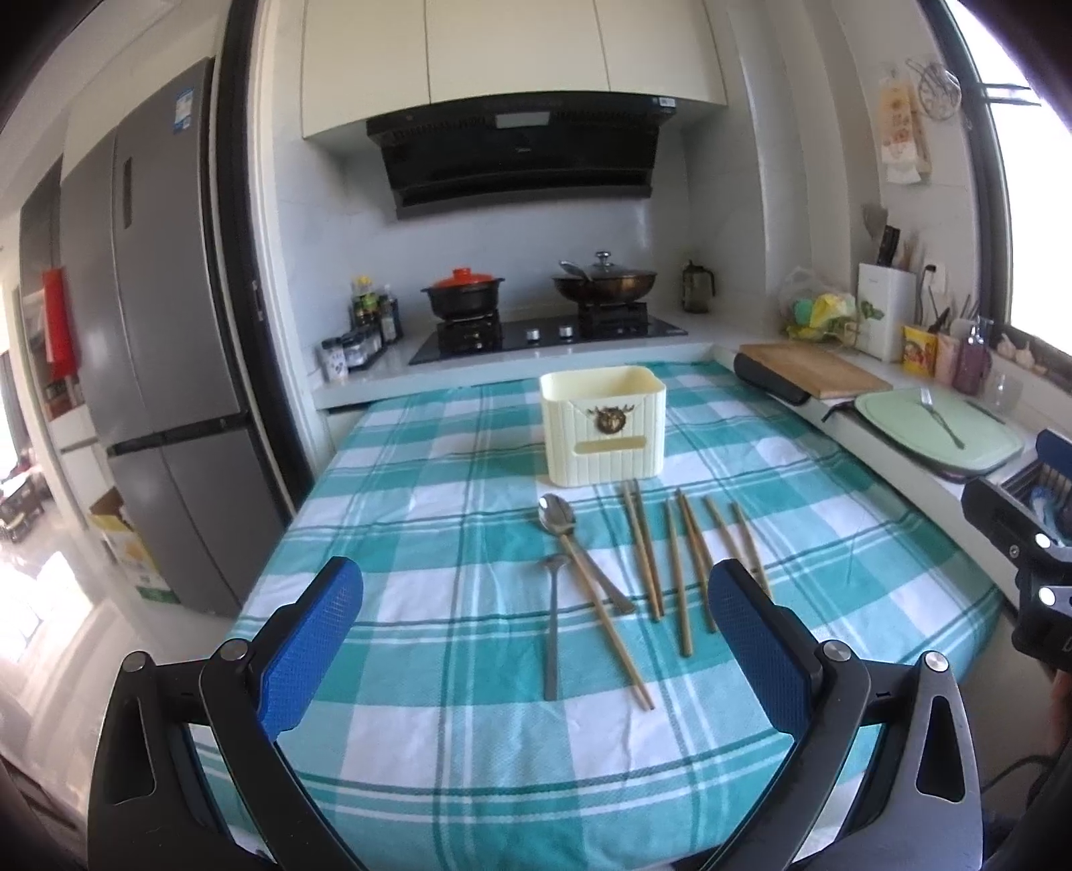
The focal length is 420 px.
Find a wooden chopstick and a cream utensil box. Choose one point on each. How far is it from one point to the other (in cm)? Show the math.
Wooden chopstick: at (671, 533), depth: about 44.5 cm
Cream utensil box: at (604, 419), depth: about 51.3 cm
Offset across the image: about 14.9 cm
Depth offset = 51.3 - 44.5 = 6.8 cm
Distance = sqrt(offset across the image^2 + depth offset^2) = sqrt(14.9^2 + 6.8^2) = 16.4 cm
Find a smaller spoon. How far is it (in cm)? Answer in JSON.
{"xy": [556, 561], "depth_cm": 42.5}
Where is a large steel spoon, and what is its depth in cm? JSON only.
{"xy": [556, 512], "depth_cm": 48.6}
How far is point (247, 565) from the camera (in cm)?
109.3
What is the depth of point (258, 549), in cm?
106.3
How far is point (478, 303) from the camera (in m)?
1.135
